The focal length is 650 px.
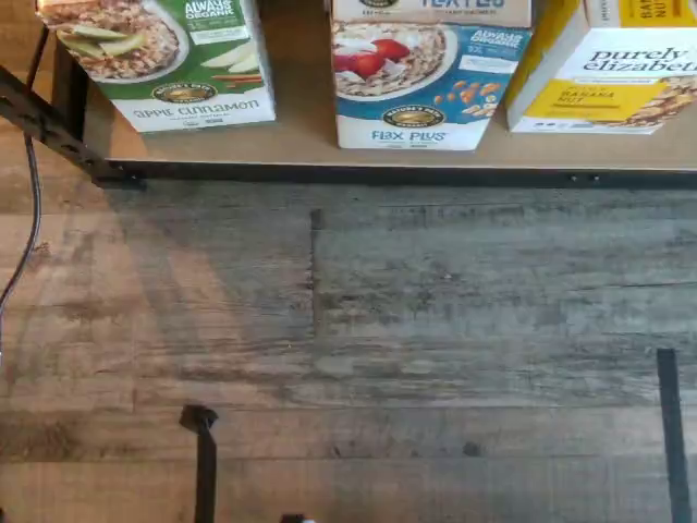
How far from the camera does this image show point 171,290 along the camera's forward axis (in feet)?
2.18

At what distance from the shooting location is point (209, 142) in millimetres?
600

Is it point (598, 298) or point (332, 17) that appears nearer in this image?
point (332, 17)

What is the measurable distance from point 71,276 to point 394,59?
1.360 feet

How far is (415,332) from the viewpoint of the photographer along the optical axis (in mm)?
657

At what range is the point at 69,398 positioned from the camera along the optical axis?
655mm

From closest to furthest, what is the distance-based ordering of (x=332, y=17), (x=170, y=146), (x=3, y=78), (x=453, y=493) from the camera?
(x=332, y=17) → (x=3, y=78) → (x=170, y=146) → (x=453, y=493)

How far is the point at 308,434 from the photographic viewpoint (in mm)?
648

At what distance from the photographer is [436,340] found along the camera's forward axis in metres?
0.66

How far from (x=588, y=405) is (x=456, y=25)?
1.341 feet

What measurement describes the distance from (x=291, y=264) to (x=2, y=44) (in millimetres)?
381

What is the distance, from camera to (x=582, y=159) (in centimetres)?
60.3

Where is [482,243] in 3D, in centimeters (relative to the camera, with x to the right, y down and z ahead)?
(12.8, -3.0, 66.9)

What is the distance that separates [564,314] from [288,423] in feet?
0.97

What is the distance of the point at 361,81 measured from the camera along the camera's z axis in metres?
0.47

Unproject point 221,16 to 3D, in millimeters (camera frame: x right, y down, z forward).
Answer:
(-87, -163, 421)

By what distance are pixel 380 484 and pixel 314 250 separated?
0.24 meters

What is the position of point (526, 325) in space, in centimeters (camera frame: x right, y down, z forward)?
(16.9, 5.2, 65.8)

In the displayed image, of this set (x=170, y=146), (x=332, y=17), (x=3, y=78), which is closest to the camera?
(x=332, y=17)

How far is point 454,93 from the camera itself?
0.48 m

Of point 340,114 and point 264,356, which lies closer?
point 340,114

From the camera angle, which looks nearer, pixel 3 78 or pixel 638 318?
pixel 3 78

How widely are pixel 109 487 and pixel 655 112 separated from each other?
0.60 metres
